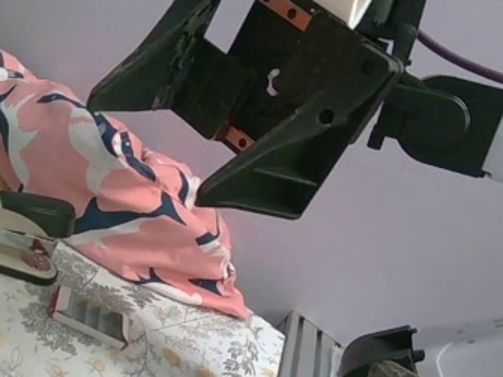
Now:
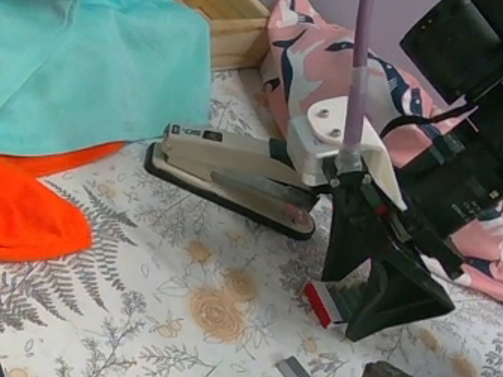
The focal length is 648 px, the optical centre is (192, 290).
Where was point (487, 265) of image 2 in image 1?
[214, 284]
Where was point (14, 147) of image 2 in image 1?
out of view
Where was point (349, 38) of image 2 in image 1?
[58, 90]
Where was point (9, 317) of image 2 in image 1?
out of view
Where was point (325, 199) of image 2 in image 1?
[61, 243]
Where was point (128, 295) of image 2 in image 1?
out of view
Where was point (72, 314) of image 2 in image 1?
out of view
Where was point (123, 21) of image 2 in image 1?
out of view
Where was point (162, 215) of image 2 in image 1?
out of view
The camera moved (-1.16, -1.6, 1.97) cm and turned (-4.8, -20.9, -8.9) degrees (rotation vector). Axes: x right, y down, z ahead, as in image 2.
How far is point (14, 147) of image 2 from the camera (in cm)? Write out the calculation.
In image 1: out of view, so can't triangulate
Depth by eye ≈ 44.0 cm
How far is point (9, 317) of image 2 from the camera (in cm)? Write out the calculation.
In image 1: out of view, so can't triangulate
Depth by eye ≈ 36.6 cm
